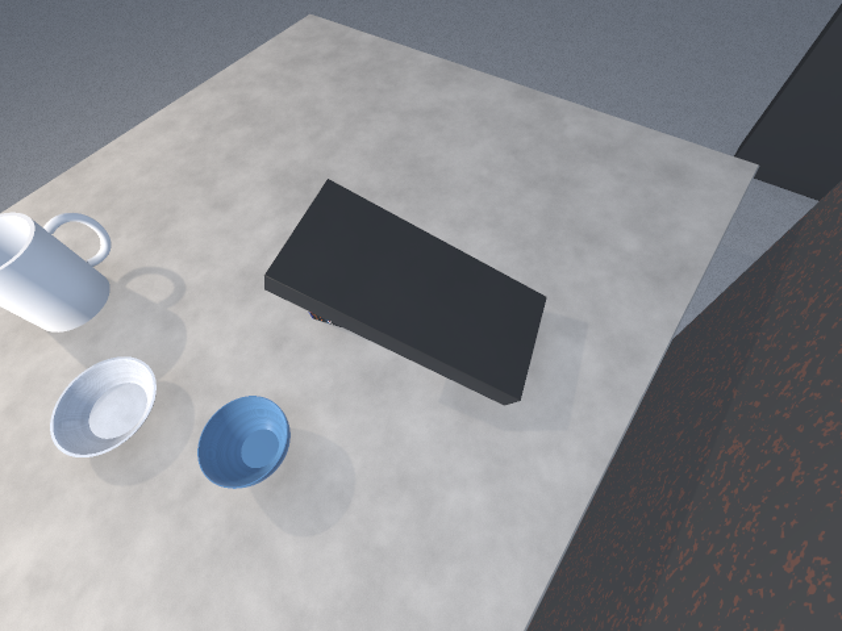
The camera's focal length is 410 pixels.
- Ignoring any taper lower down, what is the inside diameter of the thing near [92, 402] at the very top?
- 0.10 m.
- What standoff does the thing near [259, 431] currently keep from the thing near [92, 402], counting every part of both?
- 0.07 m.
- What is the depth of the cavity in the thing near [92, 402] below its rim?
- 0.02 m.
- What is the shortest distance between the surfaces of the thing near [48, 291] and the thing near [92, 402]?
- 0.09 m.
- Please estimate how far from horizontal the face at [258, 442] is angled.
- 0 deg.
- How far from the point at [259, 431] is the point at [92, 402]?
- 0.19 m.
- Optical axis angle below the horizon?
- 60 deg.
